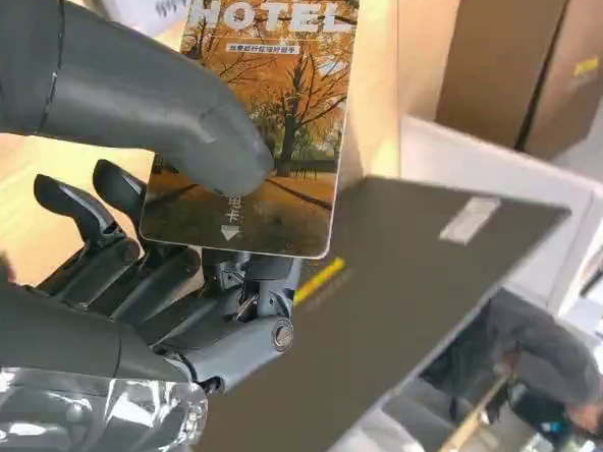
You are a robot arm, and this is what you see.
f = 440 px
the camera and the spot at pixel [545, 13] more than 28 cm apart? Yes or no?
yes
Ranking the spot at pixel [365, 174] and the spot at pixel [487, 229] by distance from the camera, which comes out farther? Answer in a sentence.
Between the spot at pixel [365, 174] and the spot at pixel [487, 229], the one lying at greater depth is the spot at pixel [365, 174].
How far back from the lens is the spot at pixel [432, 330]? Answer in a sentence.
Along the camera's viewing axis, the spot at pixel [432, 330] is 33.3 cm out.
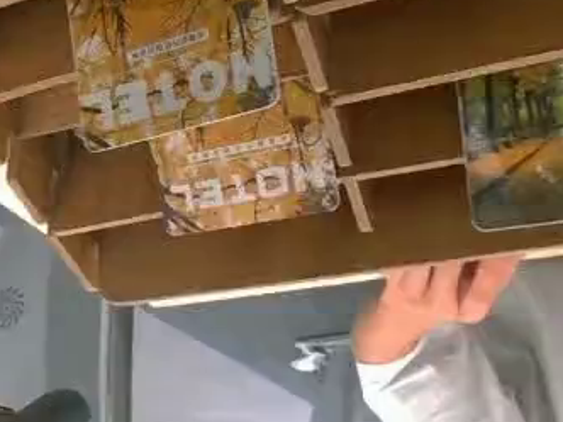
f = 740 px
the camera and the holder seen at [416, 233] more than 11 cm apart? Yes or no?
yes
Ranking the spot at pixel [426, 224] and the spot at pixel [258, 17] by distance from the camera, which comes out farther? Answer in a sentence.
Between the spot at pixel [426, 224] and the spot at pixel [258, 17], the one lying at greater depth is the spot at pixel [426, 224].
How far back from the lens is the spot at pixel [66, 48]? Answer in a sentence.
Along the camera's viewing axis, the spot at pixel [66, 48] is 20.3 cm out.
